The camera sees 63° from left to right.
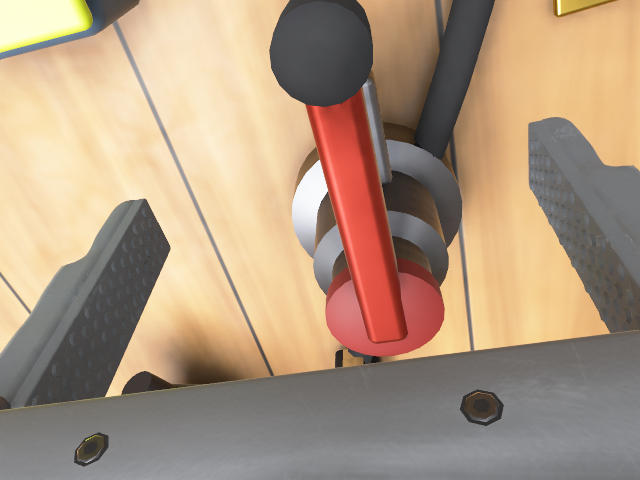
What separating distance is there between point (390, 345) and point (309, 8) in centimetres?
12.3

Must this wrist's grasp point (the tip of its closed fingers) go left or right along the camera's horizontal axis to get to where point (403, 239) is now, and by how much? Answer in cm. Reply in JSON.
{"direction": "right", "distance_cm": 2.9}

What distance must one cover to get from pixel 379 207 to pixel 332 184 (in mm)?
17

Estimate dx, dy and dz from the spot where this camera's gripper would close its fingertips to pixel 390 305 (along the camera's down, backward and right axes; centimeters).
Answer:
(3.7, -2.8, 2.1)

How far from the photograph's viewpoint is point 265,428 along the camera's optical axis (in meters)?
0.065

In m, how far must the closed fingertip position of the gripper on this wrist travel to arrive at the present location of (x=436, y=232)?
0.067

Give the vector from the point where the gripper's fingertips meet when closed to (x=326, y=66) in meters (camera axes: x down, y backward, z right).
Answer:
(-0.028, 0.027, -0.002)

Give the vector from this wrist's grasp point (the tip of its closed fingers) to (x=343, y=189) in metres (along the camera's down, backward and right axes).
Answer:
(-0.001, -0.001, 0.003)

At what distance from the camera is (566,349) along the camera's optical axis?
0.210 feet

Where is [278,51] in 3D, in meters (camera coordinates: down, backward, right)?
(-0.046, -0.128, -0.010)

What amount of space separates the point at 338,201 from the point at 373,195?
11 mm

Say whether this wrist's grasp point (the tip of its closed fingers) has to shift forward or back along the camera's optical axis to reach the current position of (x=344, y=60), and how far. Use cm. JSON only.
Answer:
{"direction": "back", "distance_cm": 2.8}

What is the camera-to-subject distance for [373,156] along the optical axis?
0.151 meters

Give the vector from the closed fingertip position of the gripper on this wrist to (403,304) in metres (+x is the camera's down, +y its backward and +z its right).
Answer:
(0.037, -0.030, 0.026)

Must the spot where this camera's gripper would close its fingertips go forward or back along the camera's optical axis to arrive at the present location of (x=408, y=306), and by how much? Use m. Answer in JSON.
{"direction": "forward", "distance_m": 0.031}

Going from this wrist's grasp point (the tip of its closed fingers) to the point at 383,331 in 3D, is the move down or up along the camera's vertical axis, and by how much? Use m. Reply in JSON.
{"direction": "down", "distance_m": 0.048}

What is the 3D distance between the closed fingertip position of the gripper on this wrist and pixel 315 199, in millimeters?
85

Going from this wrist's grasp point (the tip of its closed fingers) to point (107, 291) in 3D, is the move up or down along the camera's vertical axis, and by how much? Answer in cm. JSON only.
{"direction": "down", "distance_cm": 2.7}

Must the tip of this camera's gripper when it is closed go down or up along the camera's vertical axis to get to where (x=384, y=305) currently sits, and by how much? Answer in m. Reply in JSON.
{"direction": "down", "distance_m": 0.037}

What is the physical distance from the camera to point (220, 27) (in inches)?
8.48
